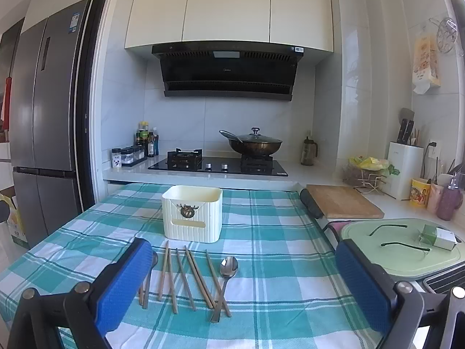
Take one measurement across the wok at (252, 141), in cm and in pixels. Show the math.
Physical size: about 29.7 cm
Endpoints: (229, 141), (281, 141)
Size in the image = 281 - 229 = 52 px
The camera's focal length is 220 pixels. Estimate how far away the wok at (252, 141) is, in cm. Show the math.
Depth = focal length * physical size / size in the image = 220 * 29.7 / 52 = 125.7 cm
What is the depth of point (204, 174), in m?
1.090
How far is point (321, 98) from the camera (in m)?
1.339
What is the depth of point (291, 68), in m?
1.270
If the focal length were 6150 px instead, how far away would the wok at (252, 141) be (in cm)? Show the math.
Depth = focal length * physical size / size in the image = 6150 * 29.7 / 52 = 3512.6 cm
